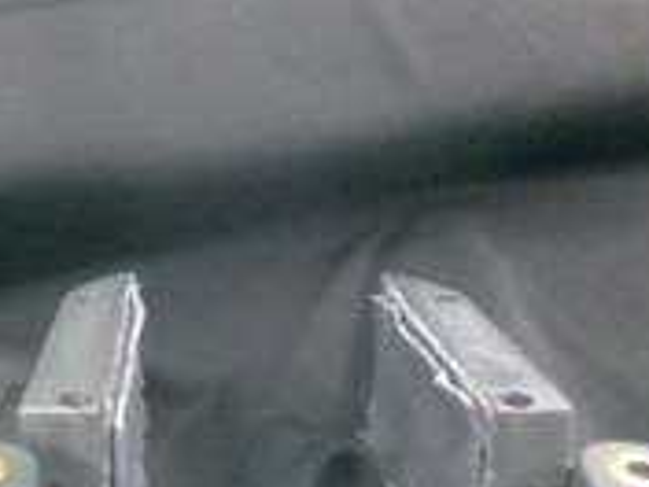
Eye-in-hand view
Operator: Not the pixel distance, the real one: how far is the surface at column 167, row 249 from the surface at column 429, row 123, in m? Round it.
Robot: 0.05
Operator: Depth of the surface at column 322, row 263 from the viewer, in m? Round it.
Robot: 0.13
Operator: Give the depth of the surface at column 134, row 130 relative to the camera. In m, please. Round it.
Robot: 0.12
Operator: What's the distance between the surface at column 322, row 263 and the surface at column 186, row 285, in m? Round it.
Robot: 0.02
Operator: Measure the straight-line distance from the surface at column 134, row 130 to the surface at column 341, row 245. In m, please. Round it.
Robot: 0.04
Operator: Say the depth of the surface at column 167, row 249. In m, please. Round it.
Robot: 0.13
